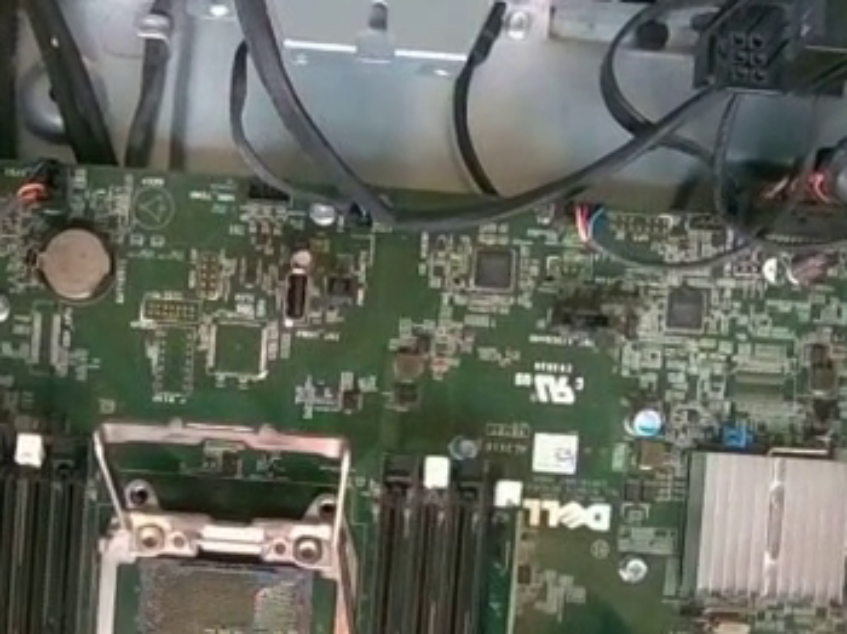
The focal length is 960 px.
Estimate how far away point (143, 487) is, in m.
0.29
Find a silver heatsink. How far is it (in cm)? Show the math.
Position in the image: (765, 533)
Edges: (763, 595), (773, 455)
Size in the image = √((773 − 763)² + (595 − 455)²) = 140 px
True size ≈ 4.1 cm
Distance = focal length × true size / size in the image = 960 × 4.1 / 140 = 28.1 cm
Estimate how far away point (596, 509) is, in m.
0.29
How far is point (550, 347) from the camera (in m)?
0.29
